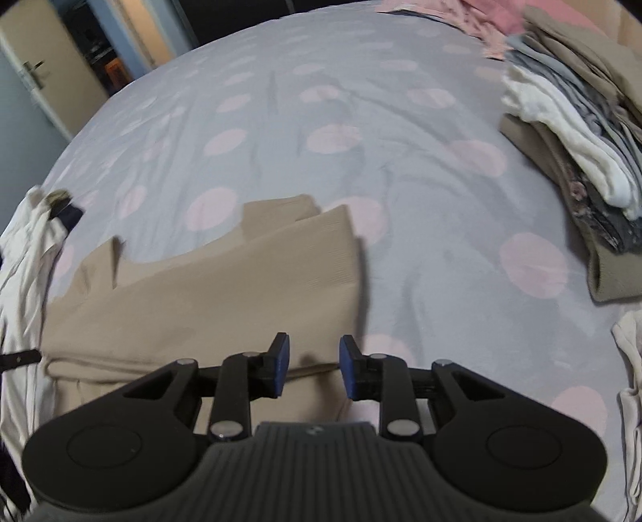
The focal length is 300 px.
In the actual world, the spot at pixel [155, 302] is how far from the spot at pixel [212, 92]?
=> Going straight from the spot at pixel [155, 302] to the spot at pixel [212, 92] covers 21.7 in.
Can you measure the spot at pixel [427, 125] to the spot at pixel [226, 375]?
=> Going straight from the spot at pixel [427, 125] to the spot at pixel [226, 375] covers 15.0 in.
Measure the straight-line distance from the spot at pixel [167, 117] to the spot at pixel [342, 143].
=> The real-world distance between the spot at pixel [167, 117] and the spot at pixel [342, 143] is approximately 18.9 in.
